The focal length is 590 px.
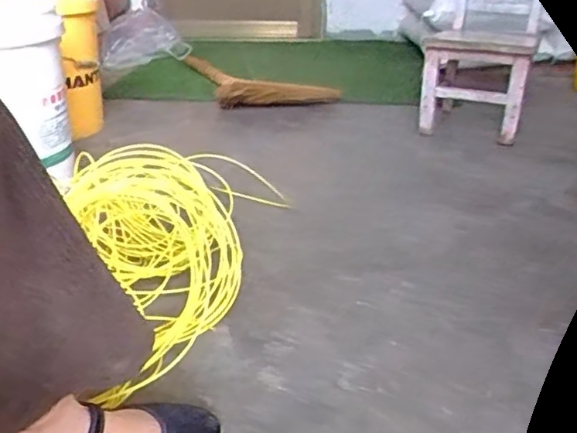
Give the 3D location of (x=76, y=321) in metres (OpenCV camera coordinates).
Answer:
(-0.158, 0.078, 0.441)

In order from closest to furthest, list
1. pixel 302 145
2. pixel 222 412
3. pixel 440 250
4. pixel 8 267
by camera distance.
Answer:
pixel 8 267
pixel 222 412
pixel 440 250
pixel 302 145

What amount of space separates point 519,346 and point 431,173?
65.3 cm

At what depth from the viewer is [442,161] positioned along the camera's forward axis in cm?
145.8

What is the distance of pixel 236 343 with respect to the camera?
0.80 metres

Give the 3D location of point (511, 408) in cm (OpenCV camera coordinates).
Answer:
(25.9, 22.3, 68.8)

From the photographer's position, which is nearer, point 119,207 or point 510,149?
point 119,207

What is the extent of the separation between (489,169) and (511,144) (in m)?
0.17

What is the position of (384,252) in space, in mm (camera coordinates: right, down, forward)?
(170, 64, 1049)

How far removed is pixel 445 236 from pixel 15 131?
874mm

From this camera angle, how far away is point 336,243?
1.07m

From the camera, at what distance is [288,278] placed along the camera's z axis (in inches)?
37.36

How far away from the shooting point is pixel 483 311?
88.1cm

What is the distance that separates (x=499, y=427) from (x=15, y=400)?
50.0cm

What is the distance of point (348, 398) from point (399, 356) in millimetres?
109

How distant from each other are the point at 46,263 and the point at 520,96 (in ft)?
4.52

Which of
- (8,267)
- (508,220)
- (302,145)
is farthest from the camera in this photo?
(302,145)

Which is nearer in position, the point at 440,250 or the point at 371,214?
the point at 440,250

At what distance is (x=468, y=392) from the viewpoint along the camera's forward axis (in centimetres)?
71.7

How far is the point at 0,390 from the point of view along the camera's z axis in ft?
1.45

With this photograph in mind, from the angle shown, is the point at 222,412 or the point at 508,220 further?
the point at 508,220

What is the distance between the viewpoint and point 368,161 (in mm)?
1489

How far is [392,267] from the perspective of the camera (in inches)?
39.38
